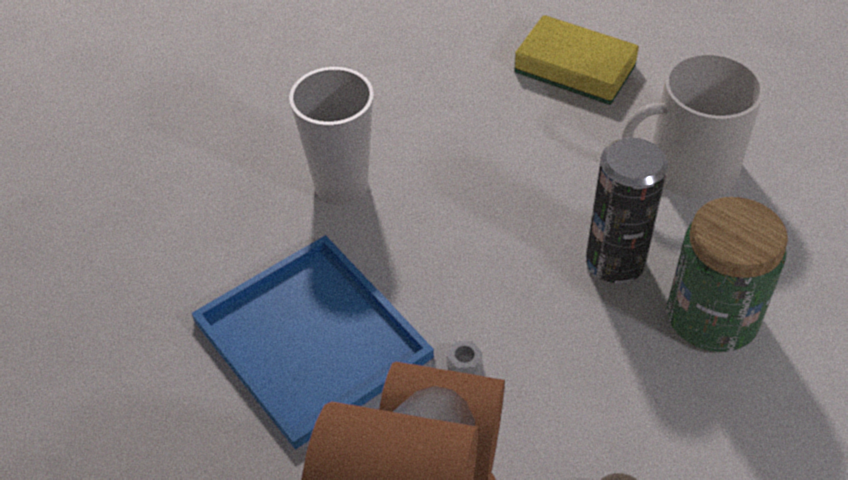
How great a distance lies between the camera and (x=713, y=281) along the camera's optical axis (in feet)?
2.724

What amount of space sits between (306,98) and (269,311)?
193 millimetres

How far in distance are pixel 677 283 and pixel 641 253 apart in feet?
0.163

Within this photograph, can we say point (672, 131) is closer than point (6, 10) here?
Yes

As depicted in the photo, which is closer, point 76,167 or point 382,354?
point 382,354

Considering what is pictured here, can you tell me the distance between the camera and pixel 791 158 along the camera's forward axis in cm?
103.9

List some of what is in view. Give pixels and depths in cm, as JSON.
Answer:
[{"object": "tray", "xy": [310, 337], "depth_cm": 91.3}, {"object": "nut", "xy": [464, 350], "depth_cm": 89.8}]

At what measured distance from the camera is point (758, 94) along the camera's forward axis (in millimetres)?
958

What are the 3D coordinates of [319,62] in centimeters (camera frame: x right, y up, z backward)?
(-11.0, 18.6, -113.9)

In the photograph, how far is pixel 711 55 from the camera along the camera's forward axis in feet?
3.222

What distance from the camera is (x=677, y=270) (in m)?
0.877

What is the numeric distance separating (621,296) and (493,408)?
1.004ft

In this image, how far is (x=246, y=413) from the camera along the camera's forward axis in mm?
870

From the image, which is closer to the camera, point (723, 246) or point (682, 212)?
point (723, 246)

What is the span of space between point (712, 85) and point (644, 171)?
0.206 metres

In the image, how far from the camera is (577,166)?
1.037m

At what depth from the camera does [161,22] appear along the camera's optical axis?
1.186 metres

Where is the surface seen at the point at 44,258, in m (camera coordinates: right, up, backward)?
(-0.341, -0.017, -0.976)
